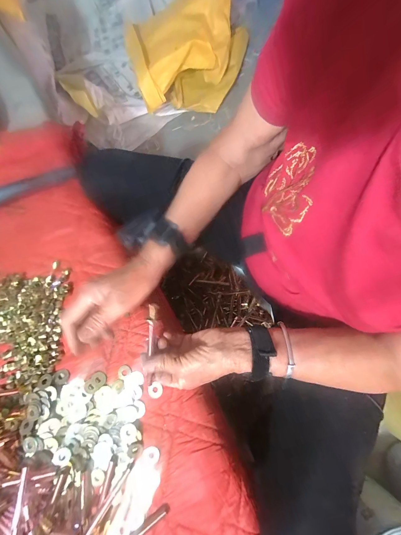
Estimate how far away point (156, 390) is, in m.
0.351
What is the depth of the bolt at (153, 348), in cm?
32.7
